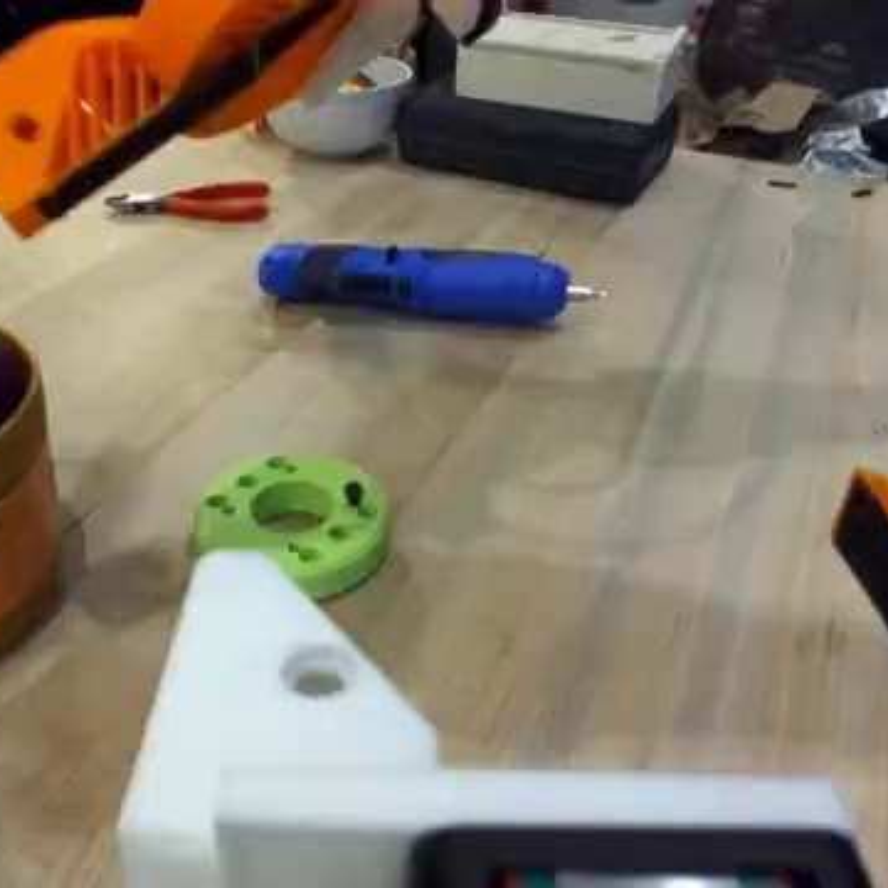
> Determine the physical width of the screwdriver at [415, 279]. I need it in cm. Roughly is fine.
about 5 centimetres
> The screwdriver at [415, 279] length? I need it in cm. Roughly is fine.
about 24 centimetres
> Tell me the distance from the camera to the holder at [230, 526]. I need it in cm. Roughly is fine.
about 40 centimetres
